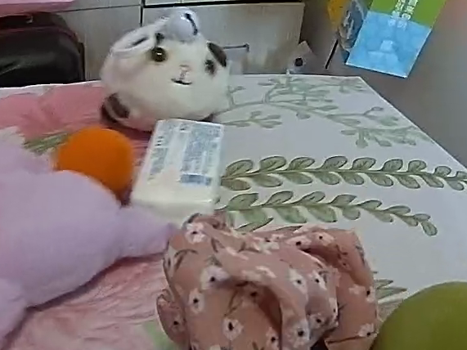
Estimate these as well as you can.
Mirror the photo across its vertical centre line. From the orange ball, which way is the white tissue pack now, left or right?
Answer: left
If something were placed exactly halfway between the white hamster plush @ (165, 78) and the purple plush @ (34, 238), would it appear to the right of the white hamster plush @ (165, 78)?
Answer: no
Is it true that the orange ball is anywhere but the right half of the image?
Answer: yes
Seen from the camera, does reaching the white tissue pack from its right put the hand between the purple plush @ (34, 238) and the white tissue pack?
Answer: no
